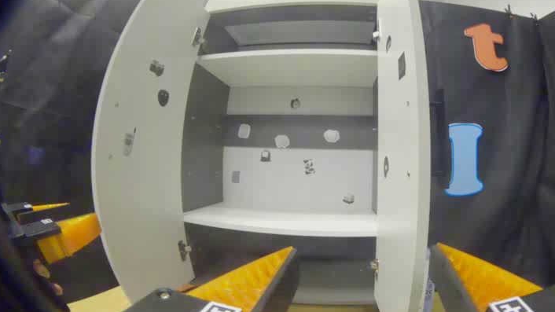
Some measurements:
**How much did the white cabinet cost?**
I can't tell the cabinet's price from the photo.

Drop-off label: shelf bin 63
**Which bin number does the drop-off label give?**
Bin 63

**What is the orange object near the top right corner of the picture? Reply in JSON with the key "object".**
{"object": "letter t"}

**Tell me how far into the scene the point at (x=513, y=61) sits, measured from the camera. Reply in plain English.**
Close to 0.63 meters.

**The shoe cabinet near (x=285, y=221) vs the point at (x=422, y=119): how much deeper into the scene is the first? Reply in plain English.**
By about 0.37 meters.

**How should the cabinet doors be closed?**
Gently, keeping fingers clear of the hinges.

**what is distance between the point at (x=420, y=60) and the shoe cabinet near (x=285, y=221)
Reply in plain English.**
Just about 0.50 meters.

